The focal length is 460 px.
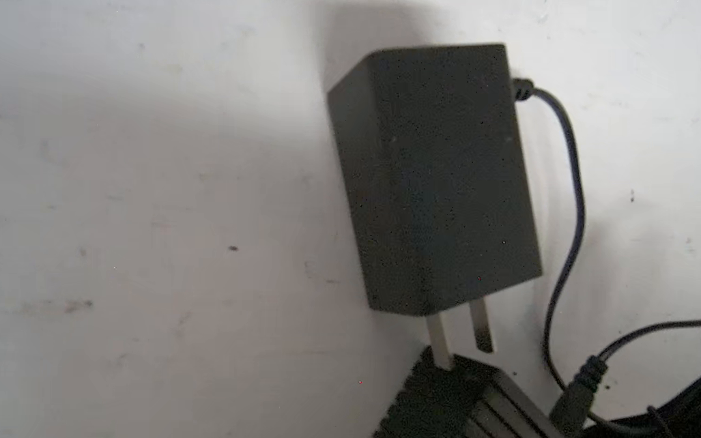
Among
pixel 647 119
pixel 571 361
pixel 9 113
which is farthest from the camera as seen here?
pixel 647 119

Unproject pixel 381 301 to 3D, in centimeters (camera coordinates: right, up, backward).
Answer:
(0.7, -1.8, -10.4)

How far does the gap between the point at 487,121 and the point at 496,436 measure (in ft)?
0.205

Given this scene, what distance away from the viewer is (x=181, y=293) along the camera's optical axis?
9.4 cm

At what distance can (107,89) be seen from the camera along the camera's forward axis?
0.301 ft

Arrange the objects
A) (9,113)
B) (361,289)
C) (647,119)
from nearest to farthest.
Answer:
(9,113), (361,289), (647,119)

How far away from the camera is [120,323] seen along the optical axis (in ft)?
0.291

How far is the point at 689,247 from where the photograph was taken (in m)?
0.163

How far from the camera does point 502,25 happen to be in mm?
134

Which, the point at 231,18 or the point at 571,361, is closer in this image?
the point at 231,18

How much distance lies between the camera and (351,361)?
0.352 ft

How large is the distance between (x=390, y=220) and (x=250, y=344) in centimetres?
3.9

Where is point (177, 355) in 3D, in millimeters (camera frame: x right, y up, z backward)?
(-35, -26, -92)

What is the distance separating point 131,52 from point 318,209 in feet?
0.152

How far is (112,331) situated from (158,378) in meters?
0.012

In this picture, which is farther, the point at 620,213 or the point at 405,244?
the point at 620,213

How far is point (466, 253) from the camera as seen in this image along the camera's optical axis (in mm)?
94

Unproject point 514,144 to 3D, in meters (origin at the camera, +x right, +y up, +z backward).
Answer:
(0.036, 0.014, -0.101)

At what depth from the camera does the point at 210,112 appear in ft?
0.325

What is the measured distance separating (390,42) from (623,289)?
0.105 metres

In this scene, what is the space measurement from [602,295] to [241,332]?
0.113 m

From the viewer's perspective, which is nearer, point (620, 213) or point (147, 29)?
point (147, 29)

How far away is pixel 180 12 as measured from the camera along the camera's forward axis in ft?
0.323
